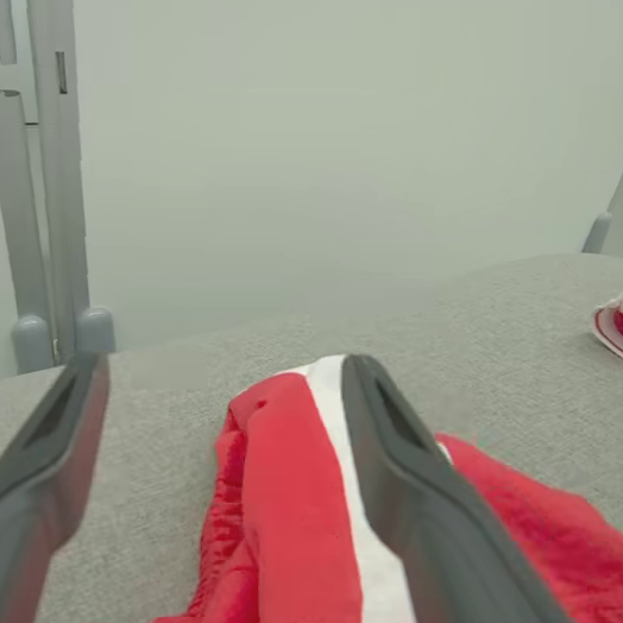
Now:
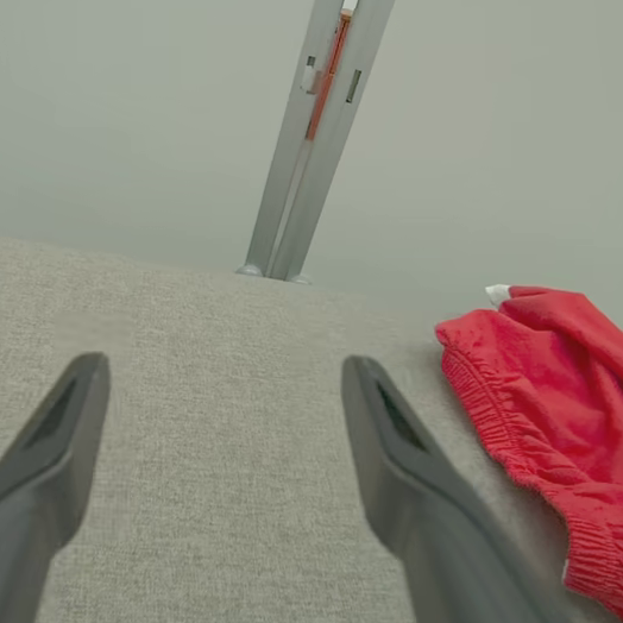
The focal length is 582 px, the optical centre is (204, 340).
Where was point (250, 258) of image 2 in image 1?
[22, 306]
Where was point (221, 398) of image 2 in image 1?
out of view
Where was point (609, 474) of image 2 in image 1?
hidden
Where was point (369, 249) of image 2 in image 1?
[156, 250]
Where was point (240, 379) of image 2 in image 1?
out of view
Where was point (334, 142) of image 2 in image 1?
[66, 144]
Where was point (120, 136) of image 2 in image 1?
out of view
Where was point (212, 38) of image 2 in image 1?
out of view
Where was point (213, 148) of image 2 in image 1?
out of view
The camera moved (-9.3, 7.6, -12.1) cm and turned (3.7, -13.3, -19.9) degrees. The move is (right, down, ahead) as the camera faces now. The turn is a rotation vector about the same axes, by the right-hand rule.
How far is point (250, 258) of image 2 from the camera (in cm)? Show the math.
Same point in image 1: (22, 306)
Lens distortion: small
With the camera's turn undone = (22, 306) rotated by (-3.7, 13.3, 19.9) degrees = (175, 309)
Shift in x = 175 - 250 = -75 px
Pixels from centre = 175 - 204 = -29 px
Depth = (focal length × move right - pixels from centre × move ahead) / shift = (582 × (-9.3) - (-29) × (-12.1)) / (-75) = (-5412.6 - 350.9) / (-75) = -5763.5 / (-75) = 76.8 cm
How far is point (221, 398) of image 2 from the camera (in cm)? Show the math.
Same point in image 1: out of view, so can't triangulate
Depth ≈ 29.9 cm
